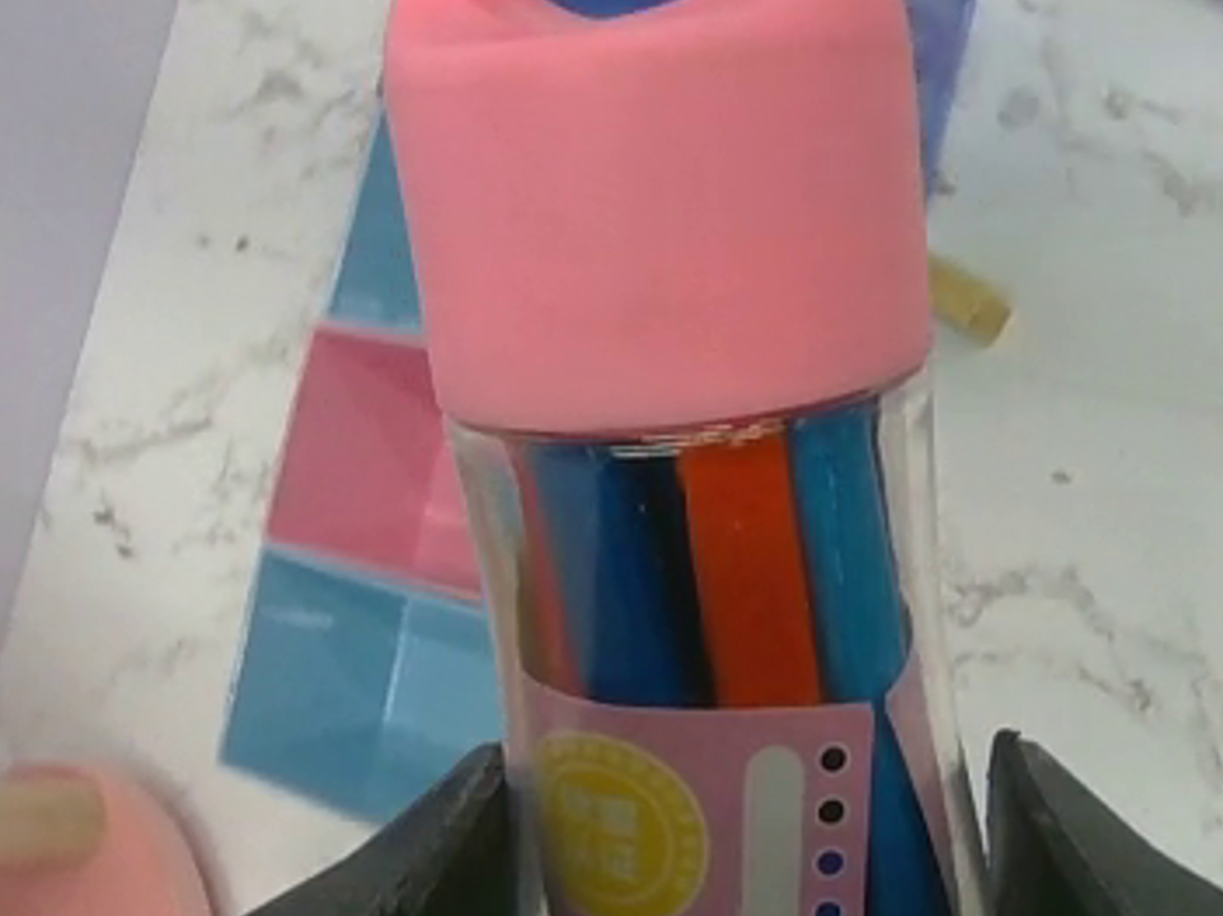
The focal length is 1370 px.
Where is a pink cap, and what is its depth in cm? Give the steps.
Pixel: (663, 200)
Opposite edges: (402, 173), (914, 88)
Span in pixels = sqrt((914 - 402)^2 + (173 - 88)^2) = 519 px
Physical span: about 3.9 cm
Depth = focal length * physical span / span in pixels = 1370 * 3.9 / 519 = 10.3 cm
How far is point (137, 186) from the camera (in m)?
0.614
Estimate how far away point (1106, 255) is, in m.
0.396
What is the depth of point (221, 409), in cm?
56.9
